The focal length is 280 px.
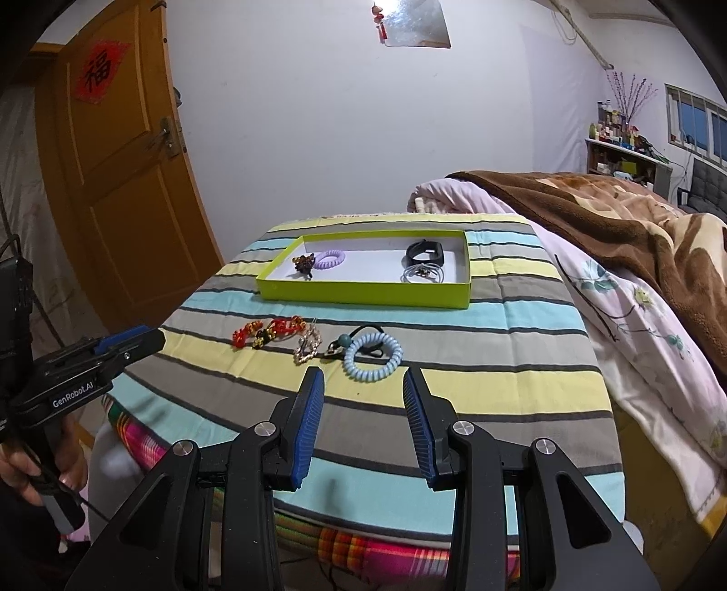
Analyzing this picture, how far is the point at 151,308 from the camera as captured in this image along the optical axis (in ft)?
3.982

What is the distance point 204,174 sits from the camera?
46.49 inches

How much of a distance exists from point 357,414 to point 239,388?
126mm

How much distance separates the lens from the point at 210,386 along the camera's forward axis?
25.9 centimetres

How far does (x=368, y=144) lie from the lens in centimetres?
127.9

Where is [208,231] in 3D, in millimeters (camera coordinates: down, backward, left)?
(-316, -1034, 650)

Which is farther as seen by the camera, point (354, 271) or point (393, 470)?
point (354, 271)

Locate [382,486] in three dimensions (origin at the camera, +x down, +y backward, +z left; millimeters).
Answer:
(123, -161, -14)

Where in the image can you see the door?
(132, 191)

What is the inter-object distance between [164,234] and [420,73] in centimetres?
151.0

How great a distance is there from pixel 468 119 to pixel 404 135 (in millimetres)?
423

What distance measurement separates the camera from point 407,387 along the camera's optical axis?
0.110m

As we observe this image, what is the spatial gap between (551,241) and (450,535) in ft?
1.815

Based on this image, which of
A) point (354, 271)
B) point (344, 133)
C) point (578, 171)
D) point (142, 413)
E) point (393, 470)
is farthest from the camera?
point (578, 171)

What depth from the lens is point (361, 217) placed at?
1.941ft

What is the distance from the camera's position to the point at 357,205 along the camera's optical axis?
1.462m

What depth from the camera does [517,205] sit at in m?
0.618

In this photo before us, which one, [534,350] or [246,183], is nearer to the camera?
[534,350]
